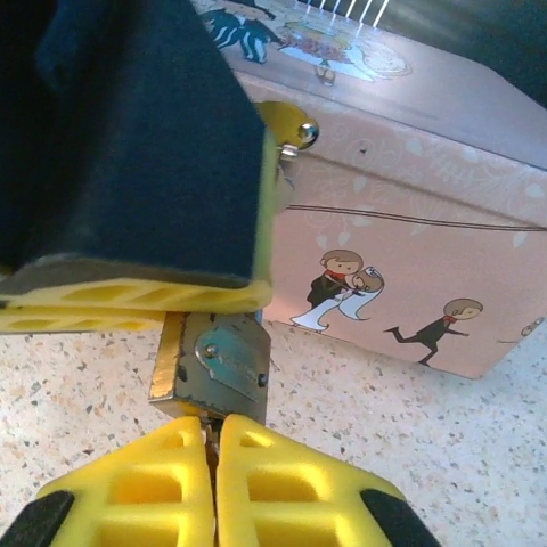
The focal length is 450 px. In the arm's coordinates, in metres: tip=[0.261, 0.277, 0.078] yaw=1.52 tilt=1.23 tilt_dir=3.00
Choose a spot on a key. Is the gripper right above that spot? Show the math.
Key: pixel (207, 430)
Spot straight below the gripper: (214, 443)
Offset right in the image ≈ -0.004 m
Offset up in the image ≈ -0.001 m
Image right, in the arm's axes = (cos(yaw), sin(yaw)) = (cos(1.52), sin(1.52)) = (0.051, 0.999)
Image up, in the arm's axes = (-sin(yaw), cos(yaw)) = (-0.999, 0.051)
Move = offset right × image right + offset up × image up = -0.004 × (0.051, 0.999) + (-0.001) × (-0.999, 0.051) = (0.001, -0.004) m
New position = tip + move = (0.261, 0.277) + (0.001, -0.004) = (0.262, 0.273) m
Distance to move = √(0.001² + (-0.004)²) = 0.004 m
Lined up (within 0.02 m)? 0.004 < 0.02, so yes
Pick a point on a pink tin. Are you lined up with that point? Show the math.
Pink tin: pixel (411, 228)
Spot straight below the gripper: (214, 443)
Offset right in the image ≈ 0.063 m
Offset up in the image ≈ 0.072 m
Image right, in the arm's axes = (cos(yaw), sin(yaw)) = (cos(1.52), sin(1.52)) = (0.051, 0.999)
Image up, in the arm's axes = (-sin(yaw), cos(yaw)) = (-0.999, 0.051)
Move = offset right × image right + offset up × image up = 0.063 × (0.051, 0.999) + 0.072 × (-0.999, 0.051) = (-0.069, 0.067) m
New position = tip + move = (0.261, 0.277) + (-0.069, 0.067) = (0.192, 0.344) m
Distance to move = √((-0.069)² + 0.067²) = 0.096 m
Lined up (within 0.02 m)? 0.096 ≥ 0.02, so no
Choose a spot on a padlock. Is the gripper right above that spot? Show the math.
Padlock: pixel (212, 372)
Spot straight below the gripper: (214, 443)
Offset right in the image ≈ -0.004 m
Offset up in the image ≈ 0.010 m
Image right, in the arm's axes = (cos(yaw), sin(yaw)) = (cos(1.52), sin(1.52)) = (0.051, 0.999)
Image up, in the arm's axes = (-sin(yaw), cos(yaw)) = (-0.999, 0.051)
Move = offset right × image right + offset up × image up = -0.004 × (0.051, 0.999) + 0.010 × (-0.999, 0.051) = (-0.010, -0.003) m
New position = tip + move = (0.261, 0.277) + (-0.010, -0.003) = (0.251, 0.274) m
Distance to move = √((-0.010)² + (-0.003)²) = 0.010 m
Lined up (within 0.02 m)? 0.010 < 0.02, so yes
